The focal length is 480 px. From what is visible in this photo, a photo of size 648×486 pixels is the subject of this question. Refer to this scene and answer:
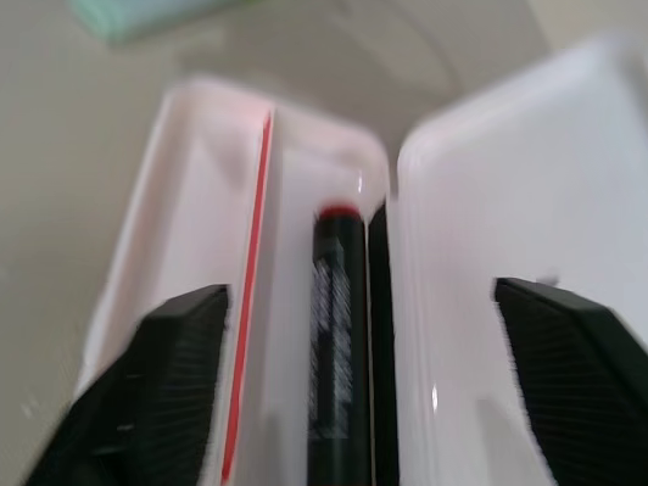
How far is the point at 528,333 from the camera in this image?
0.09 m

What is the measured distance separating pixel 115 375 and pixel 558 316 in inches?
2.69

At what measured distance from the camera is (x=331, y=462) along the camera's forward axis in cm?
13.5

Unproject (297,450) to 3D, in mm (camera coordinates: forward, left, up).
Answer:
(147, 8, -64)

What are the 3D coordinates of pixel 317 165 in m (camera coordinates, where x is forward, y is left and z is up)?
(0.204, 0.003, 0.033)

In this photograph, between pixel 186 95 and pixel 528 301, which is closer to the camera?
pixel 528 301

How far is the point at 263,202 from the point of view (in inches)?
7.04

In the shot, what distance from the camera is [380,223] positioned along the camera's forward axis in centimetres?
18.8

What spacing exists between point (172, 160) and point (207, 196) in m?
0.02

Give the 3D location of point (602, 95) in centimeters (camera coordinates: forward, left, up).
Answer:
(15.8, -9.1, 4.8)

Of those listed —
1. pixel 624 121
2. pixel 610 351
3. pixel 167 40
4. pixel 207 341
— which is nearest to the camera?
pixel 610 351

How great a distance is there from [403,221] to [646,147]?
8.0 centimetres

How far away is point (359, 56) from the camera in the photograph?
0.26 m

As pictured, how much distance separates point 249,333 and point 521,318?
9.2 cm

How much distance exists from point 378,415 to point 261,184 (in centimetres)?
9.3

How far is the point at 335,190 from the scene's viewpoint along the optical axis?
0.20 m

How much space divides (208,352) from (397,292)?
94 mm

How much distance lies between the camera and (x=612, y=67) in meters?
0.16

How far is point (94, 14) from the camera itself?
0.662 feet

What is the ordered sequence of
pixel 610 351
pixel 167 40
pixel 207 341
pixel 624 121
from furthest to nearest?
pixel 167 40 → pixel 624 121 → pixel 207 341 → pixel 610 351

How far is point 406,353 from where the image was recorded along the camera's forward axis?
0.16 metres

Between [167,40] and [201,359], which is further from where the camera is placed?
[167,40]
